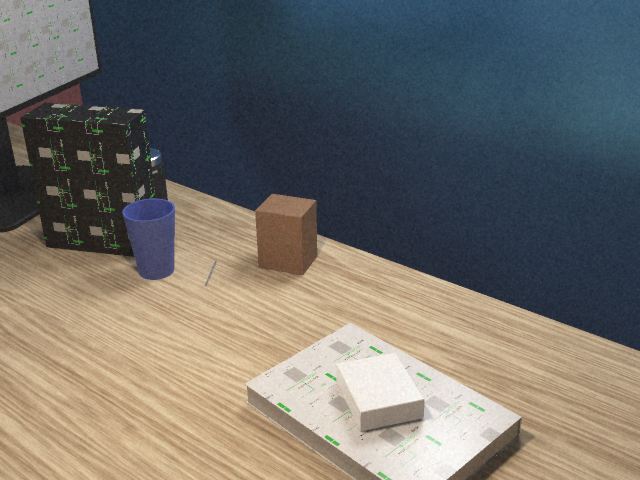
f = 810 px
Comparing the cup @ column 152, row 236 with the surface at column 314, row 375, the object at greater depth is the cup @ column 152, row 236.
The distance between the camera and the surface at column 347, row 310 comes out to 1.078 m.
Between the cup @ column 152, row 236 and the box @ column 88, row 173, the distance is 0.144 m.
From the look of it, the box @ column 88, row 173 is 1.163 m from the camera.
